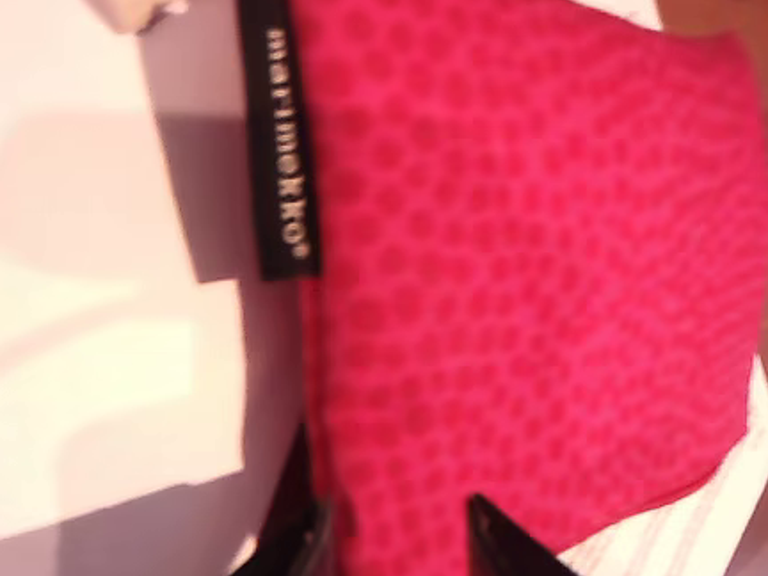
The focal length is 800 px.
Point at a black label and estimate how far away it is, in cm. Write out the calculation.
Position in the image: (280, 136)
Edge pixels: (248, 133), (310, 128)
Size in the image = sqrt((310 - 248)^2 + (133 - 128)^2) = 62 px
Real size: about 1.1 cm
Distance from the camera = focal length * real size / size in the image = 800 * 1.1 / 62 = 14.2 cm
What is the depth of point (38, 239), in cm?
13.2
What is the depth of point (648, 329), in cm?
20.9
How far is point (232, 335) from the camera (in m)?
0.16
